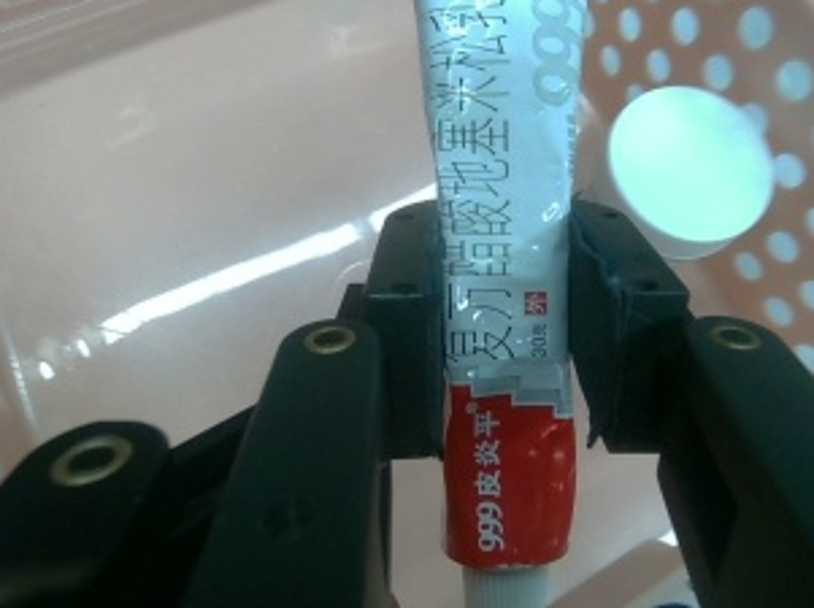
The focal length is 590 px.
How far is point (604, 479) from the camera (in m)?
0.168
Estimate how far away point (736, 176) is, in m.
0.134
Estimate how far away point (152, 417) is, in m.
0.159
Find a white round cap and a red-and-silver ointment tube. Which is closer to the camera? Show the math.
White round cap: pixel (688, 155), depth ≈ 13.5 cm
Red-and-silver ointment tube: pixel (501, 12), depth ≈ 8.9 cm
Comparison: 8.9 < 13.5
Closer: red-and-silver ointment tube
